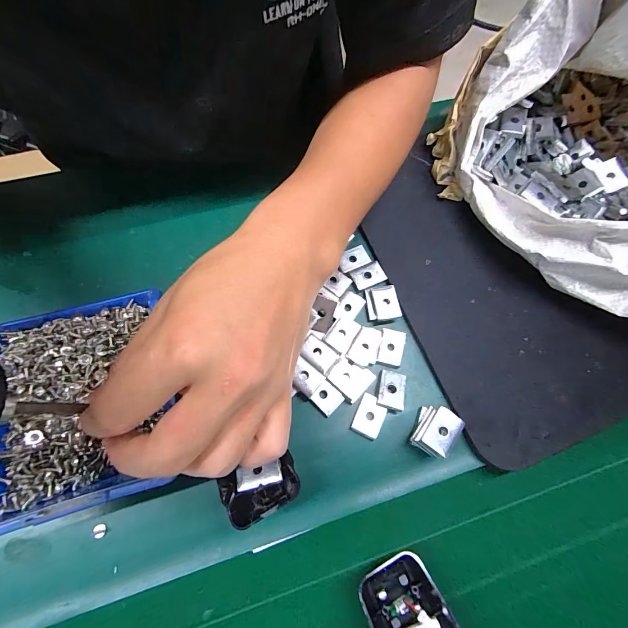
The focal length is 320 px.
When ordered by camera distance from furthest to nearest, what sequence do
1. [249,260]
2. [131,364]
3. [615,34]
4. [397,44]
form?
[615,34] → [397,44] → [249,260] → [131,364]

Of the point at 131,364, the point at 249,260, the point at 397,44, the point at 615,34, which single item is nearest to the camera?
the point at 131,364

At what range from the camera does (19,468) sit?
0.179 m

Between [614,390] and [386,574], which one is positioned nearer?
[386,574]

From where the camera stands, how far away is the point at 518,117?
0.901 ft

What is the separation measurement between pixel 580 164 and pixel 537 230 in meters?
0.108

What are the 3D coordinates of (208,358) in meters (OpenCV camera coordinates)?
(-0.040, 0.017, 0.120)

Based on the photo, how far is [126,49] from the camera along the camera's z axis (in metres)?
0.165

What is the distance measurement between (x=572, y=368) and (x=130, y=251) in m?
0.377

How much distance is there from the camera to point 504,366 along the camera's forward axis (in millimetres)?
250

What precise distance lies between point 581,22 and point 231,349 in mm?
337

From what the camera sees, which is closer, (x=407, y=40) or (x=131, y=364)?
(x=131, y=364)

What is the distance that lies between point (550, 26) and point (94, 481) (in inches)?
17.35

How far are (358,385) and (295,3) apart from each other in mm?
232

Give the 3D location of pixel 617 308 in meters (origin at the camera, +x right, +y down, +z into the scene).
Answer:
(0.229, -0.004, 0.241)

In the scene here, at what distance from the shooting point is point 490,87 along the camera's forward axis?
256 mm

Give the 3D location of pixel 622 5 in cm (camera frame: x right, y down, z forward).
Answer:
(21.0, -21.0, 21.7)

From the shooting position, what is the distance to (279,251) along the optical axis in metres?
0.160

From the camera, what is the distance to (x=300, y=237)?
167 millimetres

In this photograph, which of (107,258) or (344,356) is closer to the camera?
(344,356)

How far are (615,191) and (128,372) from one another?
0.389 m

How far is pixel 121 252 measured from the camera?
277mm

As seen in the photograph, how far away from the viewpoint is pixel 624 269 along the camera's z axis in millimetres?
227
